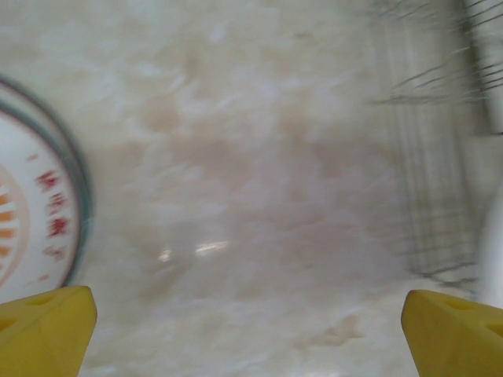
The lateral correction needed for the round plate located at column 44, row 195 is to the left.
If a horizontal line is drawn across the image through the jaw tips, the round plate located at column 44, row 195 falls above it.
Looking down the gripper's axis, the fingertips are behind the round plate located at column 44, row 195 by 4 inches.
